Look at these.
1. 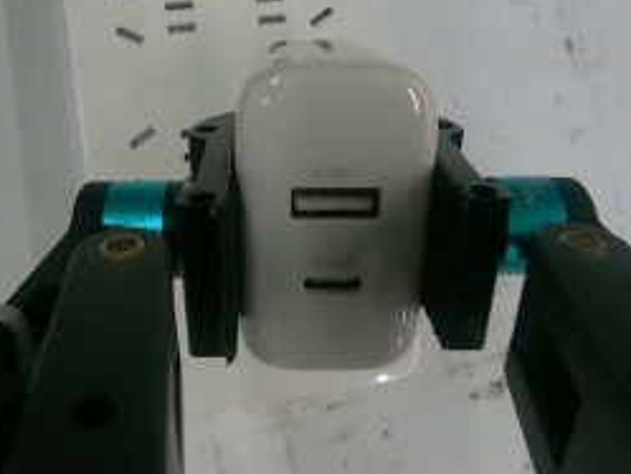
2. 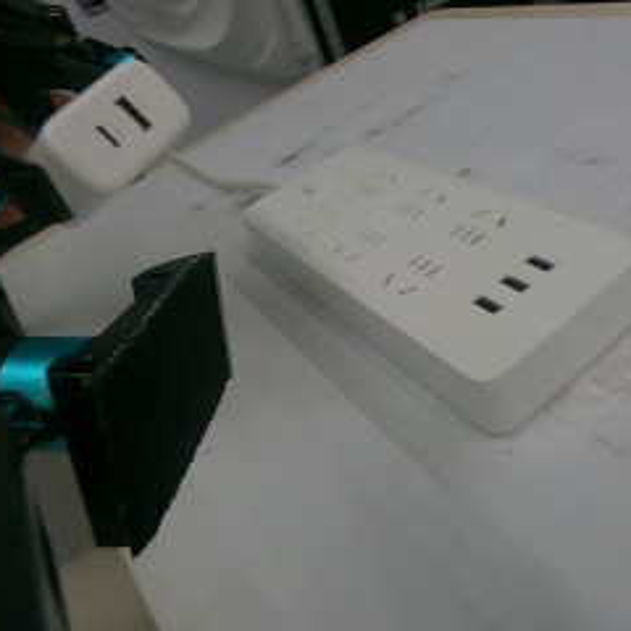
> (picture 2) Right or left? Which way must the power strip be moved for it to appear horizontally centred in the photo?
left
